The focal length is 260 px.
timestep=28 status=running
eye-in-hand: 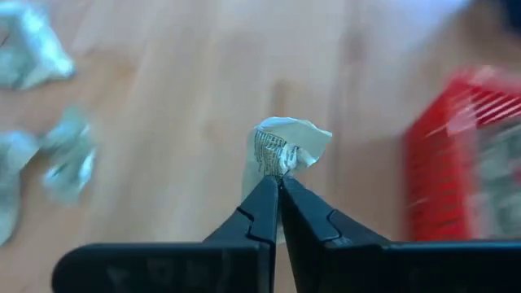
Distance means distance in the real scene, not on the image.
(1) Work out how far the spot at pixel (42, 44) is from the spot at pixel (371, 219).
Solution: 218 mm
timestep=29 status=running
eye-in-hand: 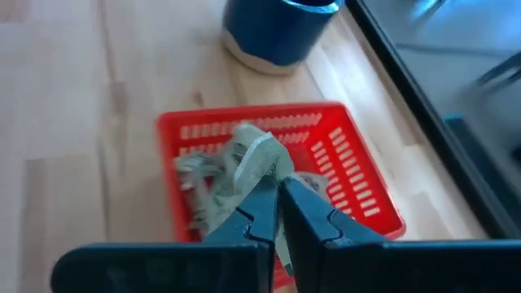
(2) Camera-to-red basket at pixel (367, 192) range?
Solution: 207 mm
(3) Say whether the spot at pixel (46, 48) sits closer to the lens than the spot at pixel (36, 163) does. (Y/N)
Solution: N
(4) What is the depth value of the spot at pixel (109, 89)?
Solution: 220 mm
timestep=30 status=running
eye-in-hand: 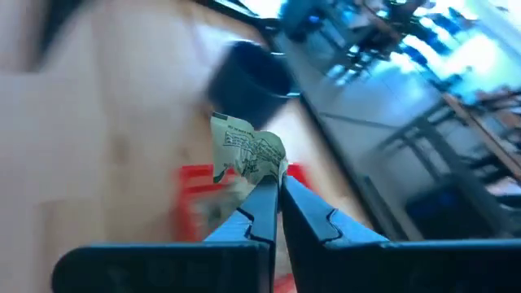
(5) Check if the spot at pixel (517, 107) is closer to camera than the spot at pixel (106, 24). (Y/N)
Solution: N
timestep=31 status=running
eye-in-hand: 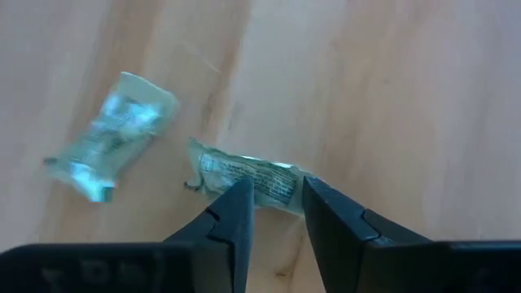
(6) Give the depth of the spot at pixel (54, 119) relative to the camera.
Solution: 124 mm
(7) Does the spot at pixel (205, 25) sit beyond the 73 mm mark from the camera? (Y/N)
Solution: Y
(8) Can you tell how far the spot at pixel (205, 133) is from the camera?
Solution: 117 mm
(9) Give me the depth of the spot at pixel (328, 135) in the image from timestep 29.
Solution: 234 mm
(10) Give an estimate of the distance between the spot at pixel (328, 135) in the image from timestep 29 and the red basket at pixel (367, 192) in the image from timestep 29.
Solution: 57 mm
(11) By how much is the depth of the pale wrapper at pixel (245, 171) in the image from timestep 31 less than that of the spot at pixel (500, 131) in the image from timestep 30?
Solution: 2258 mm
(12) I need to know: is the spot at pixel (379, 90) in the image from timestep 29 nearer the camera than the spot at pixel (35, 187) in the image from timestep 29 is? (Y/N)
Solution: N
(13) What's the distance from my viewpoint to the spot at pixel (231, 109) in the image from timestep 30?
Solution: 325 mm
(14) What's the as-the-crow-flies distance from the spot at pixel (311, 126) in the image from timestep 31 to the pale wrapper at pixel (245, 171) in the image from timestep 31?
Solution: 35 mm
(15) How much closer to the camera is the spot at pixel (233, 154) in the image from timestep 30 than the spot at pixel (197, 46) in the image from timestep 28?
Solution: 69 mm
